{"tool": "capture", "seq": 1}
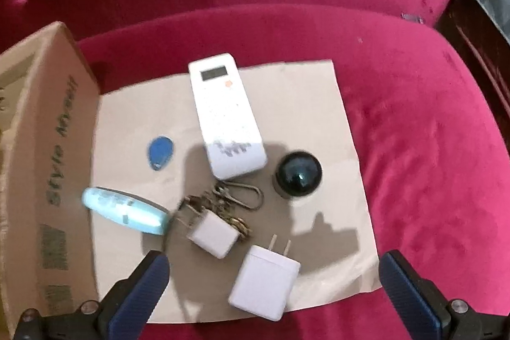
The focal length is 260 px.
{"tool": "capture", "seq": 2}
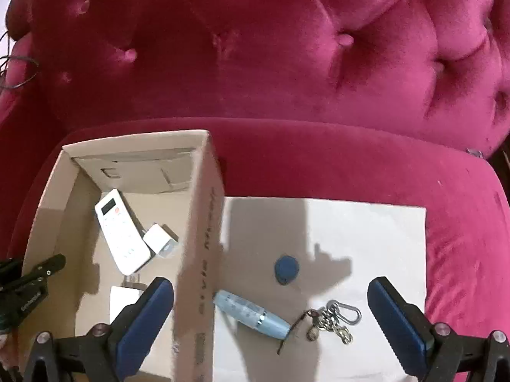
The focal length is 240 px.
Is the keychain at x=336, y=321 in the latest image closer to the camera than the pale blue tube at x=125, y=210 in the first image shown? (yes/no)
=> No
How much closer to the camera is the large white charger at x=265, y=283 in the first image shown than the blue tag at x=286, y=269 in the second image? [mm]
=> 90 millimetres
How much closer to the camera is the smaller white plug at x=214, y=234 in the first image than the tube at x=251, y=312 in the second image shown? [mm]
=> 46 millimetres
